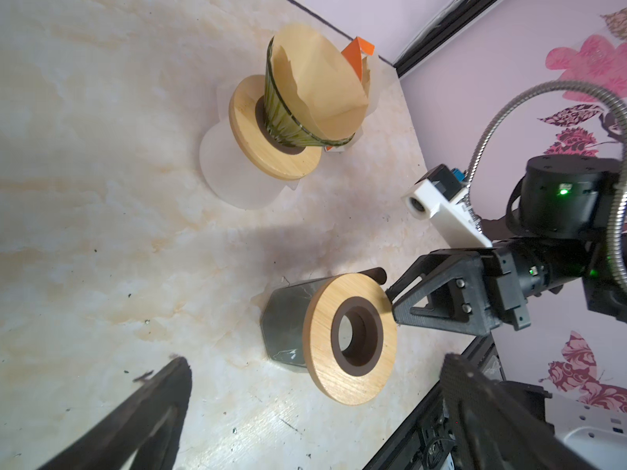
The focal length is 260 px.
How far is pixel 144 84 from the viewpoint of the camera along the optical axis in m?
0.272

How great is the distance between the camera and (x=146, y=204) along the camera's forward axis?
0.249m

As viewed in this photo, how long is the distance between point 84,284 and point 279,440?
22.7 centimetres

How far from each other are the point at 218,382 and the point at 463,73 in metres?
0.830

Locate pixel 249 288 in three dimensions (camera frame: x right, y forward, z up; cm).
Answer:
(-7.1, 29.6, -5.5)

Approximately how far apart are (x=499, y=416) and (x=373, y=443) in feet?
1.174

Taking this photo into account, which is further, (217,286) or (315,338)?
(217,286)

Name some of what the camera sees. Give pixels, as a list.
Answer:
- pale wooden ring (345, 391)

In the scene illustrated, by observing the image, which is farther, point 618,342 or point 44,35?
point 618,342

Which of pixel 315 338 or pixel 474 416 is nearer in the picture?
pixel 474 416

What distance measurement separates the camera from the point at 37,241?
0.196 meters

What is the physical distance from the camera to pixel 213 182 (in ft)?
0.896

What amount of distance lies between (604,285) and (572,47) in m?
0.583

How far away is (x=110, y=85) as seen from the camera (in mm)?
251

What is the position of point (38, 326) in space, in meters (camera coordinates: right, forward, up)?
(-0.192, 0.188, -0.060)

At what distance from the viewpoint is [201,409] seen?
240mm

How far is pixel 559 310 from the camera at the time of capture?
0.590 metres

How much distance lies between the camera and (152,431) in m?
0.077
